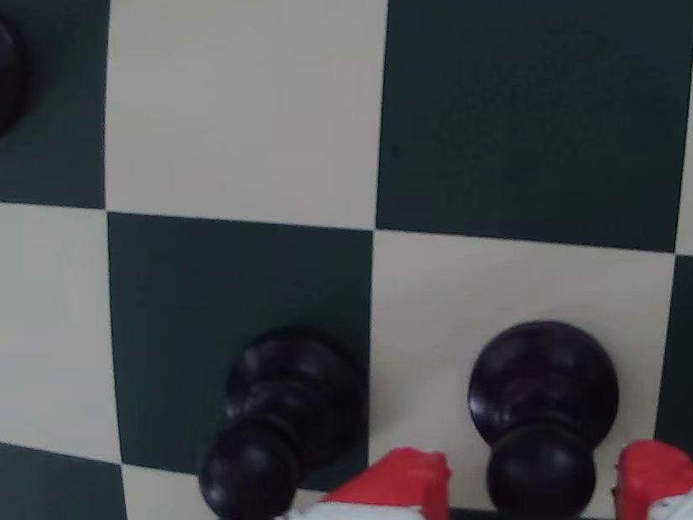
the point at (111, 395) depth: 139 mm
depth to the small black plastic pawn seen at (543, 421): 105 mm
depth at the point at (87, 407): 141 mm
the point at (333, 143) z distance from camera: 124 mm
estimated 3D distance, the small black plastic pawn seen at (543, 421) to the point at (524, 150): 33 mm
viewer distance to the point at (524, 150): 120 mm
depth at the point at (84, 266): 135 mm
